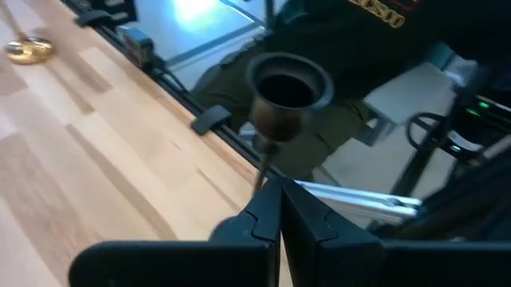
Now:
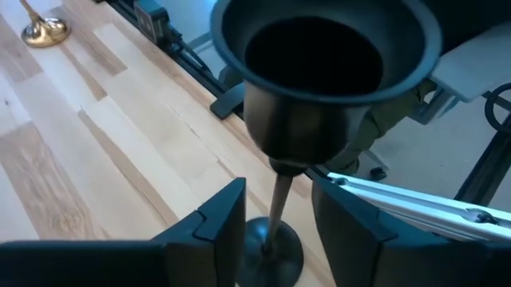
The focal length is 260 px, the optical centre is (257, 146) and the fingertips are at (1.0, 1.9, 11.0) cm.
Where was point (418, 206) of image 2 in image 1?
[354, 199]
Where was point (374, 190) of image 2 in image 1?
[324, 190]
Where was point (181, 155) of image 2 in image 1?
[166, 165]
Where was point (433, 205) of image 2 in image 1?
[364, 198]
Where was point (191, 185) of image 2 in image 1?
[175, 191]
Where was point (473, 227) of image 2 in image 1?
[389, 210]
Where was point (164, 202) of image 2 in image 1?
[151, 205]
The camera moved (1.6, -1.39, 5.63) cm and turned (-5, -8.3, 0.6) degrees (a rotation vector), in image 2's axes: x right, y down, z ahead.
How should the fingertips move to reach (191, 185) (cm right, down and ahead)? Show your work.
Same point in image 1: (175, 191)
Lens distortion: small
Without the rotation = (175, 191) rotated by (5, 8.3, -0.6) degrees = (216, 167)
Disparity in x = 216 - 191 = 25 px
Pixels from centre = 216 - 257 = -41 px
Depth = (focal length · move right - pixels from centre · move ahead) / disparity = (260 · 1.6 - (-41) · 5.63) / 25 = (416 - (-230.83)) / 25 = 646.83 / 25 = 25.9 cm
Right of the camera = (x - centre x) · depth / focal length = (191 - 257) · 25.9 / 260 = -6.6 cm
Down from the camera = (y - centre y) · depth / focal length = (185 - 146) · 25.9 / 260 = 3.9 cm
From the fingertips = (right, down, depth) - fingertips = (-6.6, 3.9, 25.9) - (1.0, 1.9, 11.0) = (-7.6, 2.0, 14.9) cm
Between the fingers? no
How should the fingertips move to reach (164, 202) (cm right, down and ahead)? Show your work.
Same point in image 1: (151, 205)
Lens distortion: small
Without the rotation = (151, 205) rotated by (5, 8.3, -0.6) degrees = (194, 180)
Disparity in x = 194 - 164 = 30 px
Pixels from centre = 194 - 257 = -63 px
Depth = (focal length · move right - pixels from centre · move ahead) / disparity = (260 · 1.6 - (-63) · 5.63) / 30 = (416 - (-354.69)) / 30 = 770.69 / 30 = 25.7 cm
Right of the camera = (x - centre x) · depth / focal length = (164 - 257) · 25.7 / 260 = -9.2 cm
Down from the camera = (y - centre y) · depth / focal length = (202 - 146) · 25.7 / 260 = 5.5 cm
From the fingertips = (right, down, depth) - fingertips = (-9.2, 5.5, 25.7) - (1.0, 1.9, 11.0) = (-10.2, 3.6, 14.7) cm
Between the fingers? no
